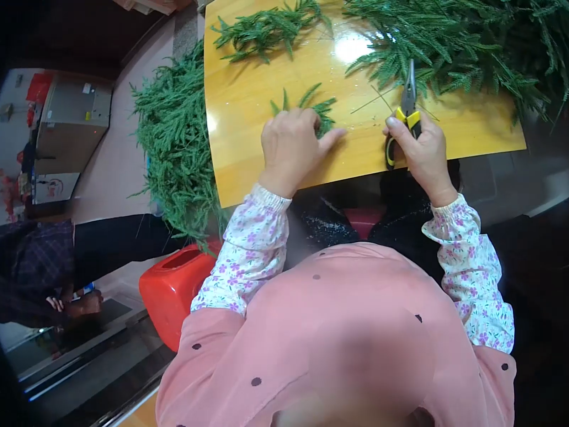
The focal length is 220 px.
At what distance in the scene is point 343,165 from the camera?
0.32 metres

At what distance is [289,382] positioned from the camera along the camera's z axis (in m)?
0.15

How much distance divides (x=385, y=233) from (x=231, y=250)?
0.966 ft

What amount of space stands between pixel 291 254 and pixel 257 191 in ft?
0.55

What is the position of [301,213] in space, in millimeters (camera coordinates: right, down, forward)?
(33, 0, 419)

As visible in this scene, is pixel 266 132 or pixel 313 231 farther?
pixel 313 231

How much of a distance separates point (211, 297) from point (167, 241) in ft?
1.93

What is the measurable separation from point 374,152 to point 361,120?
5.4 cm

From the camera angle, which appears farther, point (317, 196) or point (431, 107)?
point (317, 196)

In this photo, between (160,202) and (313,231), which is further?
(160,202)

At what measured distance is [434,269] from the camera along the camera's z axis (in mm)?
297

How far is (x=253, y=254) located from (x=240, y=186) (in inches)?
5.65

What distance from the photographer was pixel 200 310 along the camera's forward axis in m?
0.25

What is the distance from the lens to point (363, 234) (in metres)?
0.48

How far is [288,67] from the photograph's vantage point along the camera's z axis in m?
0.33

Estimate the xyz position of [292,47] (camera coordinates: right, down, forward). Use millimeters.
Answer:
(3, -301, 316)

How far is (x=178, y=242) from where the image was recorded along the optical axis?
766 millimetres

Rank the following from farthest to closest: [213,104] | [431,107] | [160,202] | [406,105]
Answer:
[160,202] > [213,104] > [431,107] > [406,105]

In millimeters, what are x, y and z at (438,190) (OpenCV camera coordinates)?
(186, -30, 219)

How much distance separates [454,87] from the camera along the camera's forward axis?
0.683ft

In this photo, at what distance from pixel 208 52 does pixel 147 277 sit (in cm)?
68.6

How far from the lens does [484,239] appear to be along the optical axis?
0.21 metres

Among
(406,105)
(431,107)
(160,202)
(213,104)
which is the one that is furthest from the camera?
(160,202)
